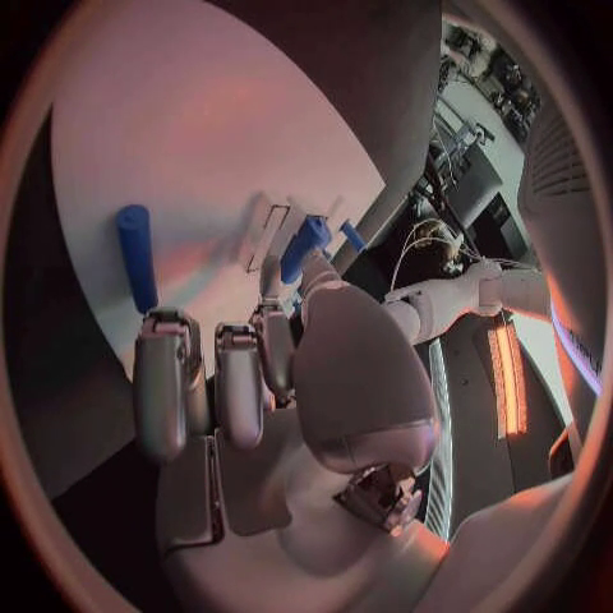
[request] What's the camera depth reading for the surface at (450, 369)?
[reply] around 210.6 centimetres
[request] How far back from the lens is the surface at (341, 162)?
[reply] around 13.7 centimetres
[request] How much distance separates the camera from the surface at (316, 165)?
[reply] around 11.9 centimetres
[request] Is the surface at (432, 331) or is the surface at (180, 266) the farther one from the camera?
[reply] the surface at (432, 331)
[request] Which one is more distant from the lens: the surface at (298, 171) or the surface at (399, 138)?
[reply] the surface at (399, 138)
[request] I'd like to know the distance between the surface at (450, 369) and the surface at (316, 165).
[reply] around 326.2 centimetres
